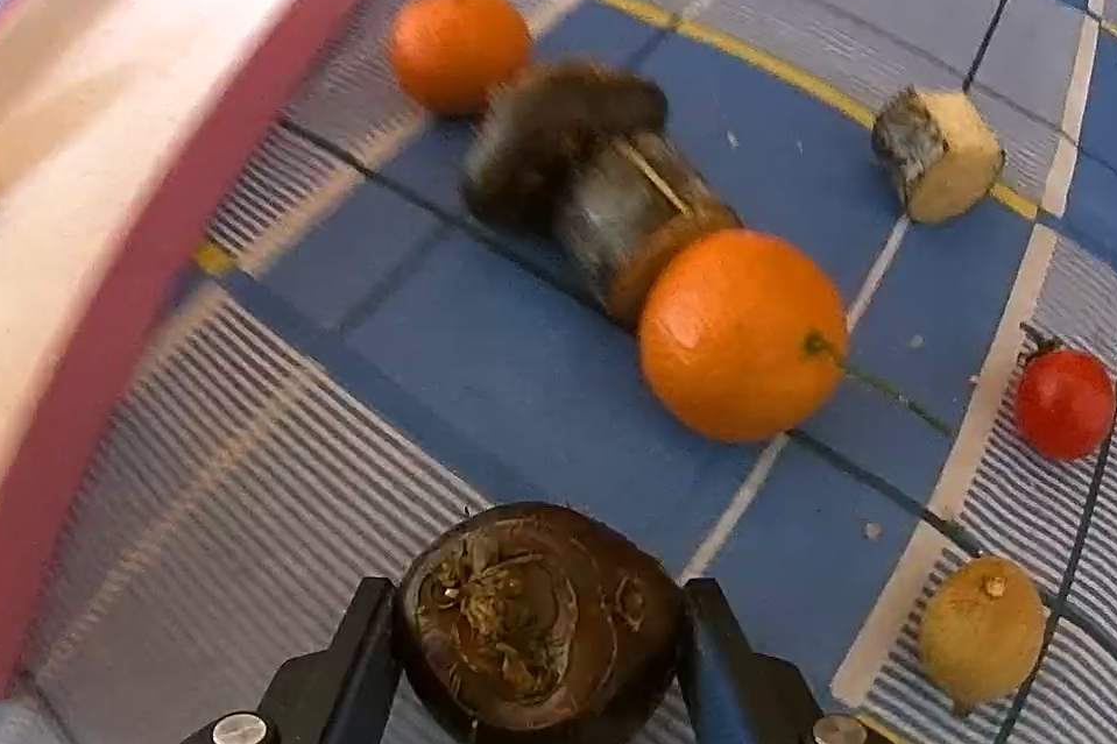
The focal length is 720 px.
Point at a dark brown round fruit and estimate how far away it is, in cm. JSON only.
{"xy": [539, 632], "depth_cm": 10.3}
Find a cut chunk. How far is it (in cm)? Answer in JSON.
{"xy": [939, 153], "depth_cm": 15.0}
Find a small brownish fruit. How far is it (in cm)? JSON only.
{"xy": [981, 629], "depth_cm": 10.8}
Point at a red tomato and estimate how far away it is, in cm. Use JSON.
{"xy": [1066, 402], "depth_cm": 12.8}
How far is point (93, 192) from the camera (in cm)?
19.2
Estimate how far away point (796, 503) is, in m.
0.142
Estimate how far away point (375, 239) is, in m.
0.179
